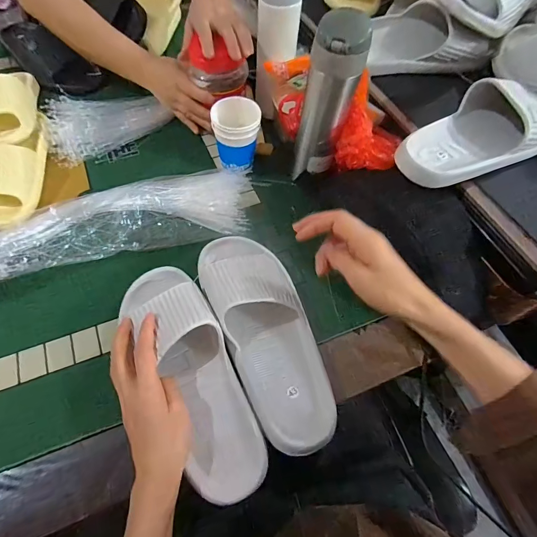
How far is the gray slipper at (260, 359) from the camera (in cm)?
39.6
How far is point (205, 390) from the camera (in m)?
0.345
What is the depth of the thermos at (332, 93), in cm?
46.1
